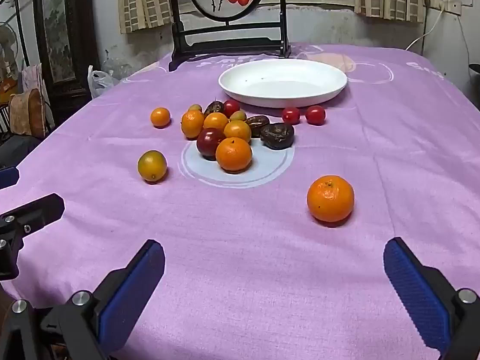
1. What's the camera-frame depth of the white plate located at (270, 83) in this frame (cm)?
~54.9 cm
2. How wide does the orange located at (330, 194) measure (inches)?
~1.7 in
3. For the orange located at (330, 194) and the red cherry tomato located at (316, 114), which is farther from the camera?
the red cherry tomato
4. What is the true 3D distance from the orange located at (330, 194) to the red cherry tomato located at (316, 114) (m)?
~0.194 m
